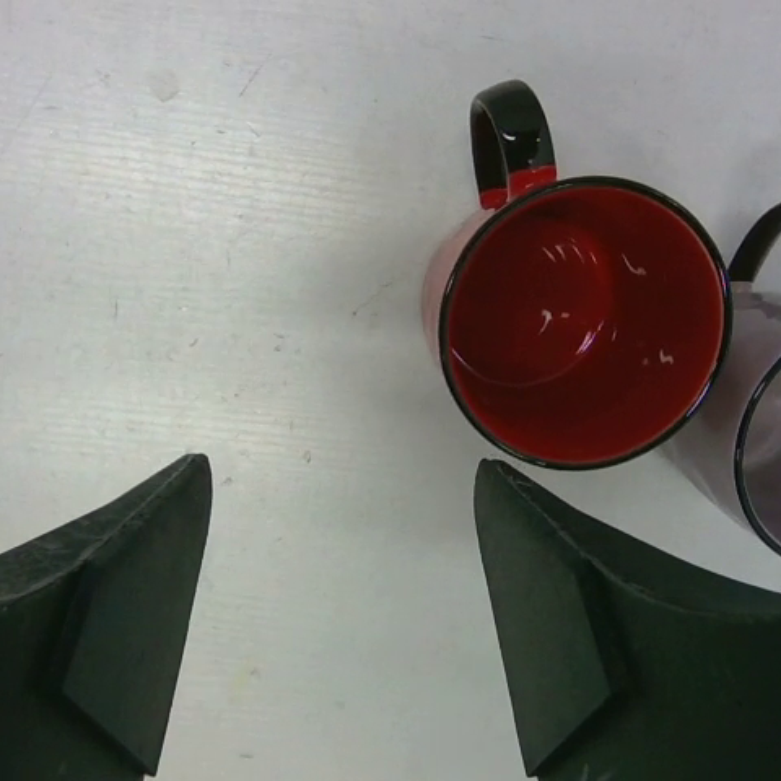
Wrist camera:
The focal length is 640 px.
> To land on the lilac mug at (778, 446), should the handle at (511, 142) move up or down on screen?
down
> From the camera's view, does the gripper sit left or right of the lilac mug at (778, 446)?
left
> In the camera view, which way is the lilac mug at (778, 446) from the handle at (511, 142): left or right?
right
